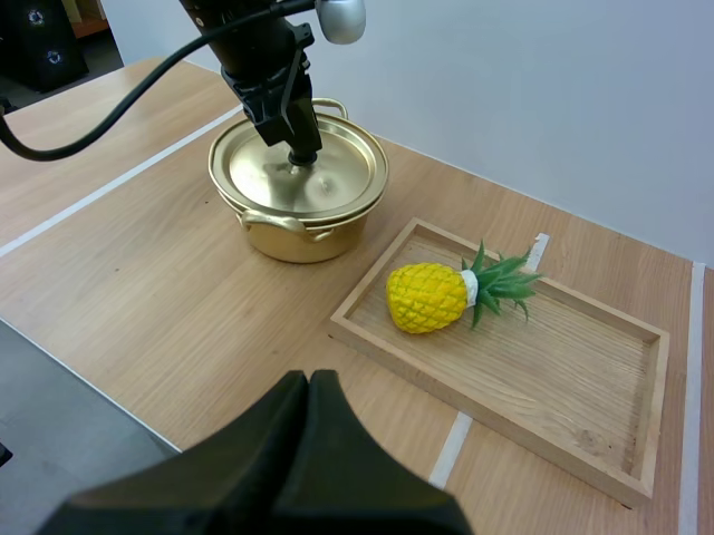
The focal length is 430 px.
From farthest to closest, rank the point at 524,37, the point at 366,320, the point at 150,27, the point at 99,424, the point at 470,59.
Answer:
the point at 99,424, the point at 150,27, the point at 470,59, the point at 524,37, the point at 366,320

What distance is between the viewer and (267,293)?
0.409 m

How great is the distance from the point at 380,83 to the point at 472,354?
0.367 meters

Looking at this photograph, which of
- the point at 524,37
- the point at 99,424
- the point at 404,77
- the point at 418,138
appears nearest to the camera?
the point at 524,37

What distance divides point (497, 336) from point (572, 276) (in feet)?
0.435

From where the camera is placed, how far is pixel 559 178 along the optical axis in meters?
0.509

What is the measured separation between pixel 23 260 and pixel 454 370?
1.367ft

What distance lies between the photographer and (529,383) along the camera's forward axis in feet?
1.178

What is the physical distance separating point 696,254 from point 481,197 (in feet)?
0.806

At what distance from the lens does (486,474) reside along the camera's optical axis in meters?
0.315

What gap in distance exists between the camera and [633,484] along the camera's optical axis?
29.6 cm

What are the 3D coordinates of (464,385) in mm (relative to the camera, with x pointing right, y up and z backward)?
(84, -93, -353)

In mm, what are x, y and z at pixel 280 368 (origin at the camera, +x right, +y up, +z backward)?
(-68, -80, -359)

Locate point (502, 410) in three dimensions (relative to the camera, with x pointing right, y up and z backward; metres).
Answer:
(0.106, -0.105, -0.325)

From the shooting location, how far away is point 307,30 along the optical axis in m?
0.329

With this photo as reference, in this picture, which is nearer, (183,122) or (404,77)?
(404,77)

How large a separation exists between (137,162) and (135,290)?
0.207 metres

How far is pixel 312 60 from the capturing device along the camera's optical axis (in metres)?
0.581

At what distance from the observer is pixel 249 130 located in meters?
0.444

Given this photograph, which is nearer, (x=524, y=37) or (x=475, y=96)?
(x=524, y=37)

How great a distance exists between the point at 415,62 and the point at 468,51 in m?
0.065

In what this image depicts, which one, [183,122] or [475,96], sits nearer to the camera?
[475,96]

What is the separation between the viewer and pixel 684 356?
40.0 centimetres
